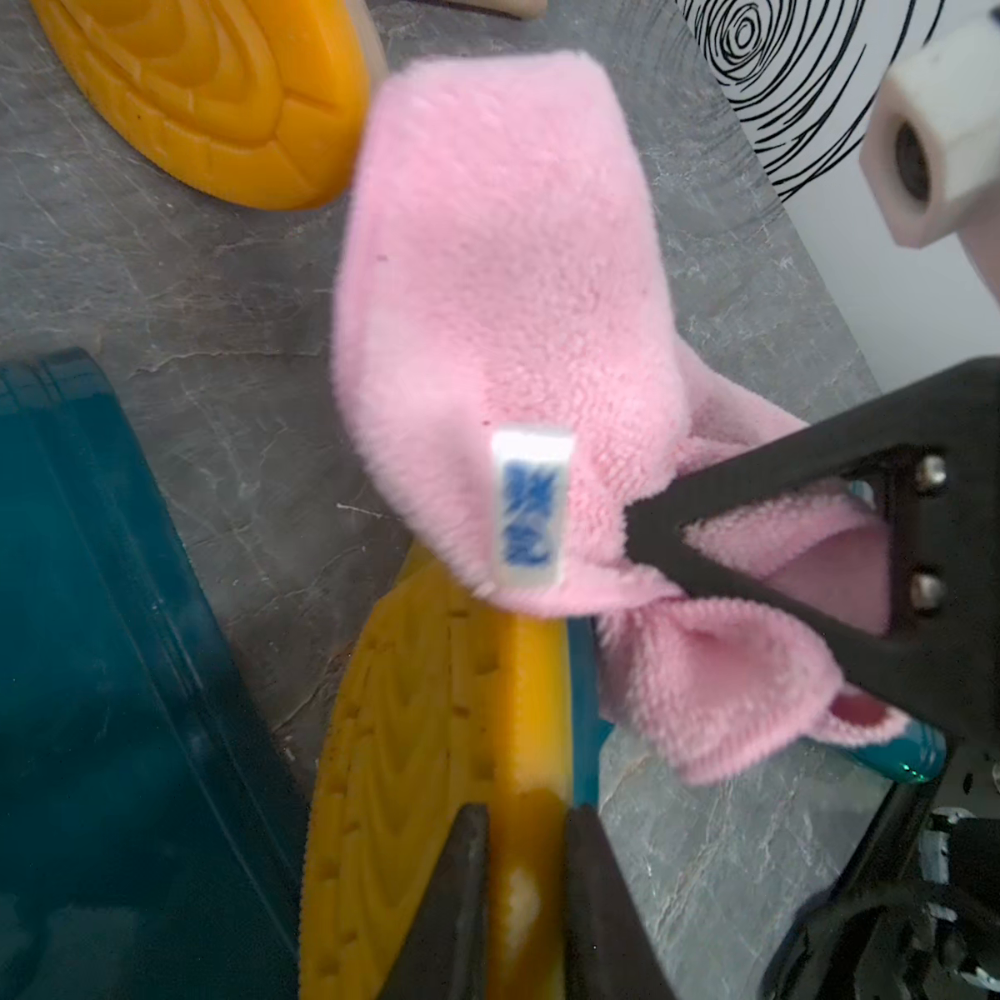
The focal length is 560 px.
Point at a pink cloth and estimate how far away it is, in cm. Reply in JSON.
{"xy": [502, 307], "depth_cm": 11.3}
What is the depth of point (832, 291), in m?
0.529
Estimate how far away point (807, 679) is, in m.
0.109
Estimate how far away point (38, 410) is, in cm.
12.5
